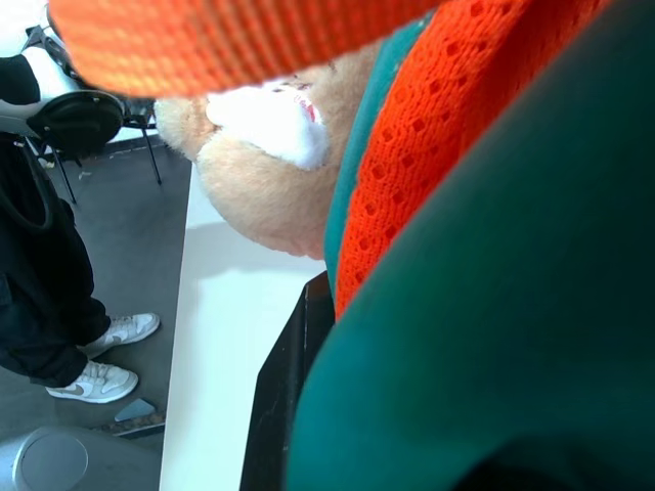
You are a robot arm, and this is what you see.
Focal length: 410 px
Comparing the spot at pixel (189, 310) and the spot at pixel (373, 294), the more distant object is the spot at pixel (189, 310).
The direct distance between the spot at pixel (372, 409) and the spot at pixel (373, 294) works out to 1.8 cm.
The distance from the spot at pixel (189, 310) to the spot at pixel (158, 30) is 33.3 cm.
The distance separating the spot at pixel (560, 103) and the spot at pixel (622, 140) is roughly 0.9 cm.
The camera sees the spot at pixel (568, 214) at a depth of 5.3 cm.
